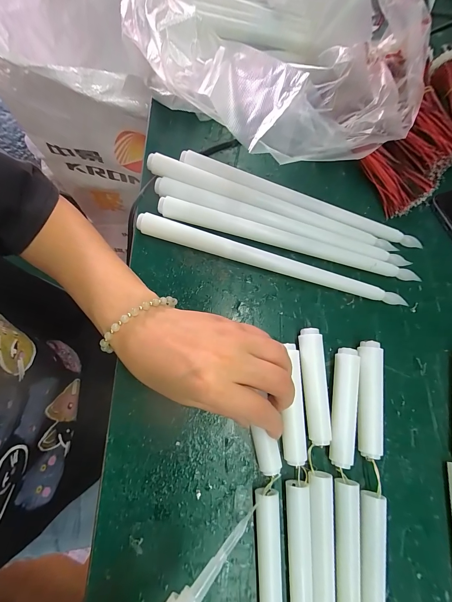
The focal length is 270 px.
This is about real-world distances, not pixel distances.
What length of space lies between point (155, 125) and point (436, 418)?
412 mm

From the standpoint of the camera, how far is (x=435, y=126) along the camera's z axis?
26.8 centimetres

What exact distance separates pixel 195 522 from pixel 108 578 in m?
0.064

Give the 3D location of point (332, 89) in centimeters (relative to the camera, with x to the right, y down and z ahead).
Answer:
(7.5, -14.9, 19.1)

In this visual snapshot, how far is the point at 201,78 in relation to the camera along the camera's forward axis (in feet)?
0.716

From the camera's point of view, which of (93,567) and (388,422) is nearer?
(93,567)

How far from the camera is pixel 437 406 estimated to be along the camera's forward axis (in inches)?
9.00

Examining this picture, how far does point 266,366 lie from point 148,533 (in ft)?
0.488

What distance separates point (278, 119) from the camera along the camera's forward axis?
0.616 feet

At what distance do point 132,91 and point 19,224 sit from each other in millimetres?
273

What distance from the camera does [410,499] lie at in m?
0.205

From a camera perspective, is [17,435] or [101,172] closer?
[17,435]

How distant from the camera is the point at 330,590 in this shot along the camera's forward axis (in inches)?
7.49

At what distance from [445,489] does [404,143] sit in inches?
11.97

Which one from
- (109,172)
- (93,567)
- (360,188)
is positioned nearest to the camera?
(93,567)

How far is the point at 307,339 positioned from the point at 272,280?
0.213 feet

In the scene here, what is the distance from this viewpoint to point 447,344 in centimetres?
24.4

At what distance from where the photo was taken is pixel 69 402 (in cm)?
35.1

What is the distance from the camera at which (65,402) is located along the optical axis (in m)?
0.343

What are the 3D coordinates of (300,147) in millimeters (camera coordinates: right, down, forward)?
(58, -120, 211)

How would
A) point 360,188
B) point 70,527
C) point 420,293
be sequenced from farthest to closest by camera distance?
point 70,527
point 360,188
point 420,293

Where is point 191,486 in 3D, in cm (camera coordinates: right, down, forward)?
(-2.6, 14.0, 20.2)

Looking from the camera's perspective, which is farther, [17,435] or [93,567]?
[17,435]
